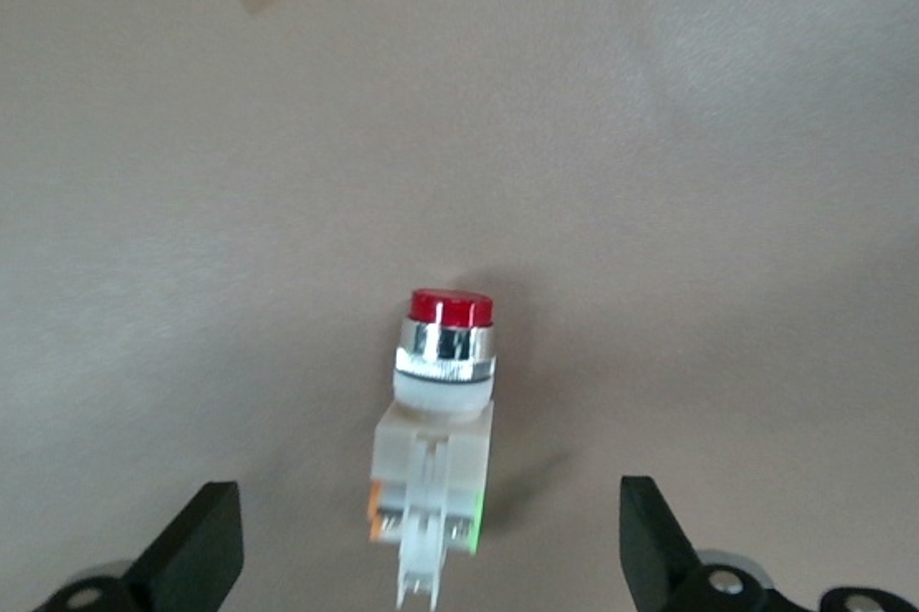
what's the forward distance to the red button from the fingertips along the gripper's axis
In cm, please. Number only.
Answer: 1.2
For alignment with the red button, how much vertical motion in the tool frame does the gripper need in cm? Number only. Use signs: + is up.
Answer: +1.3
